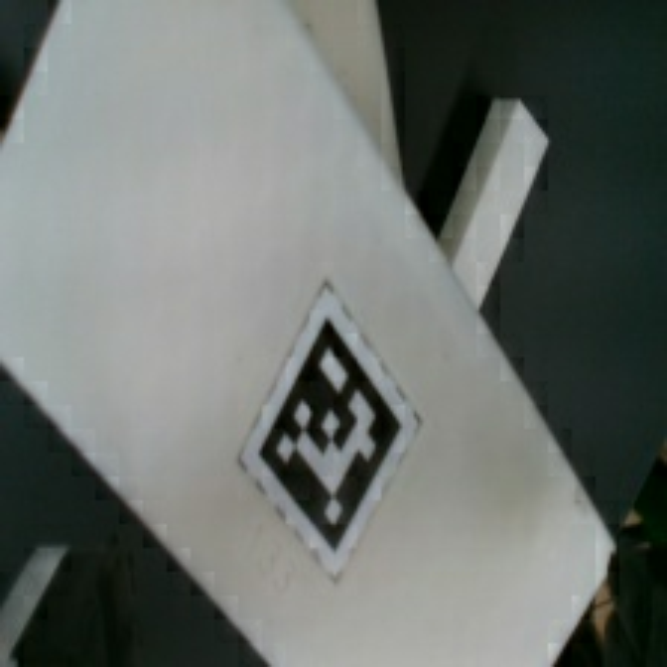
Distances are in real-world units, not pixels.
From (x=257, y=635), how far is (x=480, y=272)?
0.180m

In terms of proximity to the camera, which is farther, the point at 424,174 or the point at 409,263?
the point at 424,174

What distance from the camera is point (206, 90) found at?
2.95 inches

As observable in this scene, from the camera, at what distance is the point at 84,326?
0.079 metres

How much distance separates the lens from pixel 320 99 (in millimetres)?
77

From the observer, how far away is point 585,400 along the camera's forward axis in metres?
0.293

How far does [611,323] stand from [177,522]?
11.07 inches

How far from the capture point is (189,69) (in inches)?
2.91

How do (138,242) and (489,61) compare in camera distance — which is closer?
(138,242)

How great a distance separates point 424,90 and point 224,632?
21.2cm

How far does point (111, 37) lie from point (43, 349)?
31 millimetres

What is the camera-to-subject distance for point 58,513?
262 mm

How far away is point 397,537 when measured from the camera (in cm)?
9.3

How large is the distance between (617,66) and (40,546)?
357 millimetres

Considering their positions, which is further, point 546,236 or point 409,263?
point 546,236

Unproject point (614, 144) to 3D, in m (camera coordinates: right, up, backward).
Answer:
(0.159, 0.059, -0.271)

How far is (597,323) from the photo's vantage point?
286 millimetres

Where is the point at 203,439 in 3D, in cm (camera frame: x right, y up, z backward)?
(-2.4, -1.1, -8.4)

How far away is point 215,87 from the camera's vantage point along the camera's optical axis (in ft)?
0.246

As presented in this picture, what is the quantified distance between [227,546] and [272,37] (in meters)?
0.052

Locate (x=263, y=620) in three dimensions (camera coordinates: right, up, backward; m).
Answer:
(-0.015, -0.032, -0.092)
